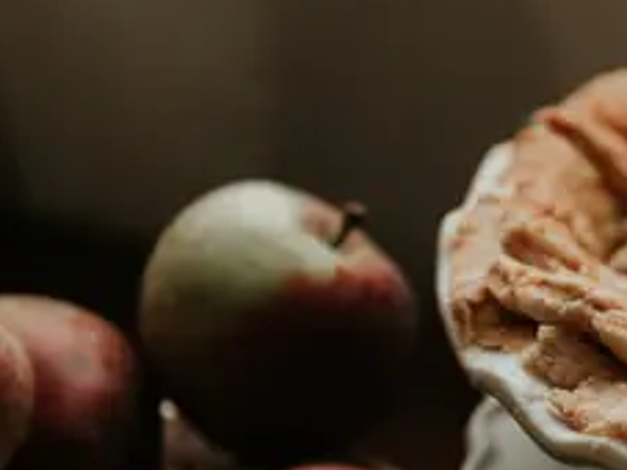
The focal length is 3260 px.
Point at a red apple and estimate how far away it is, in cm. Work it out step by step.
Pixel: (274, 322)
Edges: (189, 205), (357, 432)
Apparent size = √((357 − 189)² + (432 − 205)²) = 282 px
Real size ≈ 7.1 cm
Depth = focal length × real size ÷ apparent size = 3260 × 7.1 ÷ 282 = 82.1 cm
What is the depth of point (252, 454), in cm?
83.9
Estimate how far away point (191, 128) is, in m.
1.010
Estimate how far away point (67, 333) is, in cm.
81.0
